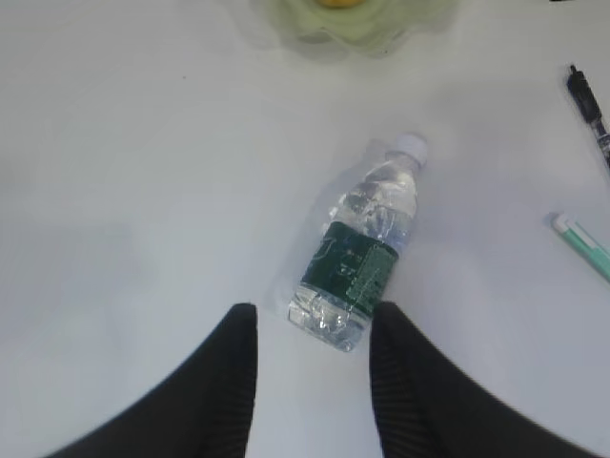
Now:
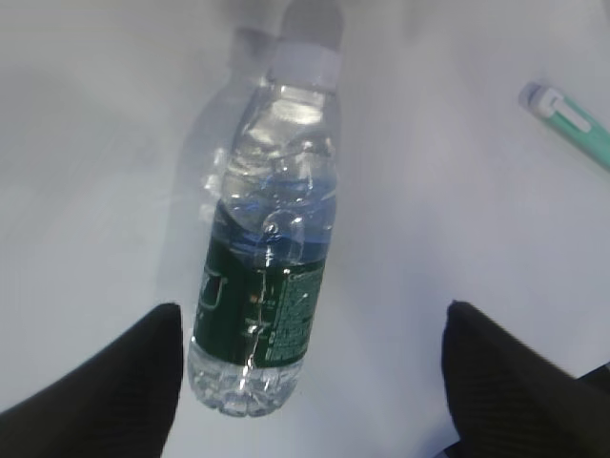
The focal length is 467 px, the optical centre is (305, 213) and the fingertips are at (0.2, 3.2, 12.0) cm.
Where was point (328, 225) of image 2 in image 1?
[405, 233]
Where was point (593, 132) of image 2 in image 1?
[596, 250]
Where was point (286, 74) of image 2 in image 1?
[397, 149]
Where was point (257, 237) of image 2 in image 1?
[360, 221]
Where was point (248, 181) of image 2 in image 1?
[360, 198]
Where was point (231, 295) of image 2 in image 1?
[335, 249]
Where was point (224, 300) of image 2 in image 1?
[330, 252]
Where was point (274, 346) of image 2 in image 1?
[353, 288]
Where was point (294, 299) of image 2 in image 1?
[374, 263]
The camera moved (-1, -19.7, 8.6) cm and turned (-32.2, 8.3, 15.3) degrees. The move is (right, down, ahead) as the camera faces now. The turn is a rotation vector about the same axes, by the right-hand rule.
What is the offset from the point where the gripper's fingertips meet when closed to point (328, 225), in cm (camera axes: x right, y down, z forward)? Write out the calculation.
Same point in image 1: (405, 233)
Lens distortion: small
Without the rotation = (405, 233) rotated by (32.2, -8.3, -15.3) degrees = (308, -72)
Disparity in y = -72 - 225 = -297 px
Pixels from centre = -72 - 213 = -285 px
Depth = (focal length · move down - pixels from centre · move ahead) / disparity = (467 · (-19.7) - (-285) · 8.6) / (-297) = (-9199.9 - (-2451)) / (-297) = -6748.9 / (-297) = 22.7 cm
Right of the camera = (x - centre x) · depth / focal length = (328 - 305) · 22.7 / 467 = 1.1 cm
Down from the camera = (y - centre y) · depth / focal length = (225 - 213) · 22.7 / 467 = 0.6 cm
From the fingertips = (right, down, depth) - fingertips = (1.1, 0.6, 22.7) - (0.2, 3.2, 12.0) = (0.9, -2.6, 10.7) cm
Would the fingertips close on that exact spot? no
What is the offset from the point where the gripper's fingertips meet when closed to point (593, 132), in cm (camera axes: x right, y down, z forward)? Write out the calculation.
Same point in image 1: (596, 250)
Lens distortion: small
Without the rotation = (596, 250) rotated by (32.2, -8.3, -15.3) degrees = (510, -103)
Disparity in y = -103 - 132 = -235 px
Pixels from centre = -103 - 213 = -316 px
Depth = (focal length · move down - pixels from centre · move ahead) / disparity = (467 · (-19.7) - (-316) · 8.6) / (-235) = (-9199.9 - (-2717.6)) / (-235) = -6482.3 / (-235) = 27.6 cm
Right of the camera ≈ 16.8 cm
Down from the camera ≈ -4.7 cm
From the fingertips = (right, down, depth) - fingertips = (16.8, -4.7, 27.6) - (0.2, 3.2, 12.0) = (16.6, -7.9, 15.6) cm
Would the fingertips close on that exact spot? no
